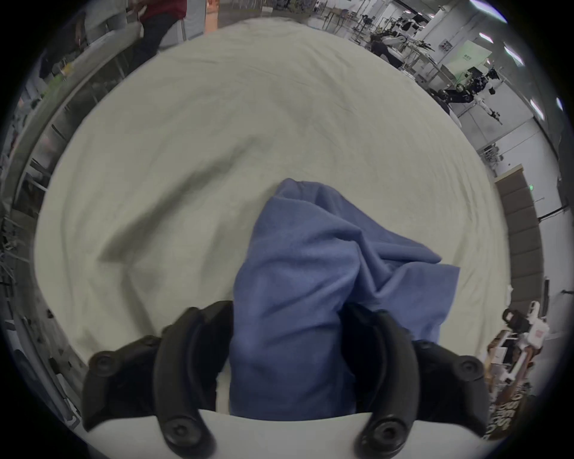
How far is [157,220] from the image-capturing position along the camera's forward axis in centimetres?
10.1

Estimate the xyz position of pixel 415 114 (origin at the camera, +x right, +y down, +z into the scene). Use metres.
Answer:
(0.308, -0.279, 0.267)

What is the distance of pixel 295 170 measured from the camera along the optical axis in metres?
0.139

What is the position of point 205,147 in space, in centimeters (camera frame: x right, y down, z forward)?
(-6.9, -6.9, 12.2)

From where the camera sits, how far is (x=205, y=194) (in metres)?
0.114

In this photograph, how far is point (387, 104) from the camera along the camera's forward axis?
0.231 m

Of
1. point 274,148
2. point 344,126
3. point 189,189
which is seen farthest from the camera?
point 344,126

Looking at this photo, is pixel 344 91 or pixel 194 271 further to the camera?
pixel 344 91

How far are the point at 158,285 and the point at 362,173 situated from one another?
8.01 inches

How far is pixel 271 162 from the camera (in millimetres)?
135

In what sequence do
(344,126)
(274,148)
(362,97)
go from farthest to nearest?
(362,97)
(344,126)
(274,148)

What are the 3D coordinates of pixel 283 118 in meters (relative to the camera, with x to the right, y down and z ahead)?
(-0.004, -0.117, 0.153)

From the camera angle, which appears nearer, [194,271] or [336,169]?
[194,271]

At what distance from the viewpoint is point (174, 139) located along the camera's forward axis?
4.63 inches

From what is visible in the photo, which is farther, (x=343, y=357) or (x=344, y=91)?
(x=344, y=91)

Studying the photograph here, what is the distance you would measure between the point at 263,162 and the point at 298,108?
93 mm

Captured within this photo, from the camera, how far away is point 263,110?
0.149 meters

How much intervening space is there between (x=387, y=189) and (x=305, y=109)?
0.130m

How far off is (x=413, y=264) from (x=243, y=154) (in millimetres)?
189

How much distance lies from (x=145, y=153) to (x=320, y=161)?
0.164 m

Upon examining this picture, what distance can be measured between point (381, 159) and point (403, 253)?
0.112m

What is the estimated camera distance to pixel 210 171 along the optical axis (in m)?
0.120

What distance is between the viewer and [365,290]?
0.121m
